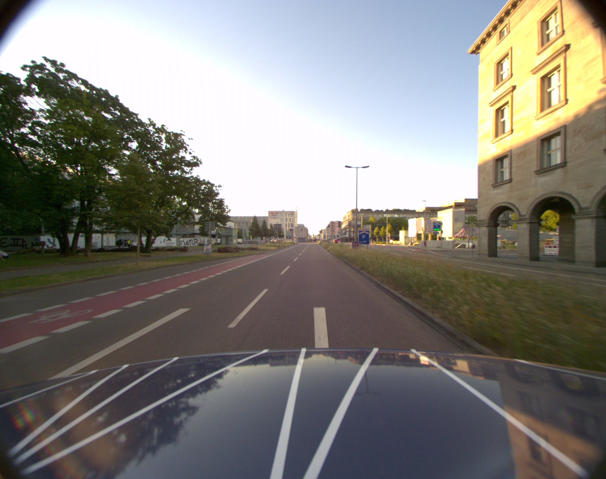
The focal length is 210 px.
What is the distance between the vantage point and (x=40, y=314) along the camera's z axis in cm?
533

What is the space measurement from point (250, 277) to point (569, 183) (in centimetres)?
1982

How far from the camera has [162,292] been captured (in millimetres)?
7311

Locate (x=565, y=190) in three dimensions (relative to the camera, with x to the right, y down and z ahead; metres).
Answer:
(16.32, -3.17, 13.28)

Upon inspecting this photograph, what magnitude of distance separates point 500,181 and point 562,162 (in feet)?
16.1

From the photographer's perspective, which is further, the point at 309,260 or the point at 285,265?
the point at 309,260

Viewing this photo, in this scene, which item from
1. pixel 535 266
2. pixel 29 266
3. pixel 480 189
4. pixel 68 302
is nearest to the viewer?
pixel 68 302

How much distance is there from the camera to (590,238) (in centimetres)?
1212

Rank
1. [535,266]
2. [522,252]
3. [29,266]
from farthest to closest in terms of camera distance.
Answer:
1. [522,252]
2. [535,266]
3. [29,266]

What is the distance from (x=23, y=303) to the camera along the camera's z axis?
6.36 meters

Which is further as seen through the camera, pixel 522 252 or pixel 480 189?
pixel 480 189

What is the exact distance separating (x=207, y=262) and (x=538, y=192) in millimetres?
25132

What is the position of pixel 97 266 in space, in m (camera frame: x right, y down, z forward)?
(-13.38, 1.62, 13.76)

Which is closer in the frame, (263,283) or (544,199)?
(263,283)

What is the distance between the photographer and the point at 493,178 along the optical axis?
1865 centimetres

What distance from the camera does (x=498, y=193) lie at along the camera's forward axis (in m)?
18.1

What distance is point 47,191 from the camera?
1622 centimetres

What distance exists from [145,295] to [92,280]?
5.12 metres

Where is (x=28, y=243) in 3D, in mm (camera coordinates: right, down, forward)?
(-36913, 206, 28472)

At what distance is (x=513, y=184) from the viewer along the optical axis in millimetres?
16761

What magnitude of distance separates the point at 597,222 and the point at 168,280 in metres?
22.9

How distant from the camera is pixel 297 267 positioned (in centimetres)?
1269

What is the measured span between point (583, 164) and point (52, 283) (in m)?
27.6
